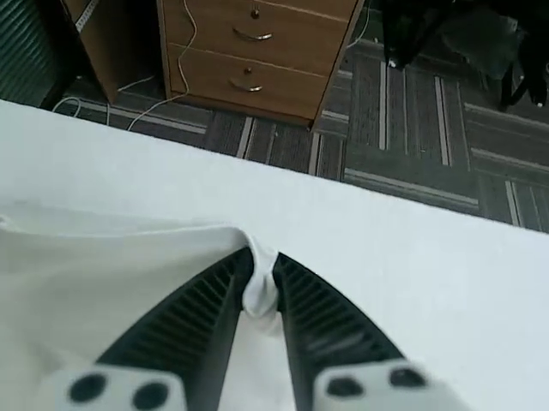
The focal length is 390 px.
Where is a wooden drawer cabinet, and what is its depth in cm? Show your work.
Location: (249, 51)
Edges: (163, 64), (338, 64)
Span in the image = 338 - 163 = 175 px
Real span ≈ 57.6 cm
Distance = focal length · real span / span in the image = 390 · 57.6 / 175 = 128.4 cm
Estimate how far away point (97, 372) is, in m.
0.07
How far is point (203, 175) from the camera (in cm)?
33.6
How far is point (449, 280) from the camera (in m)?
0.33
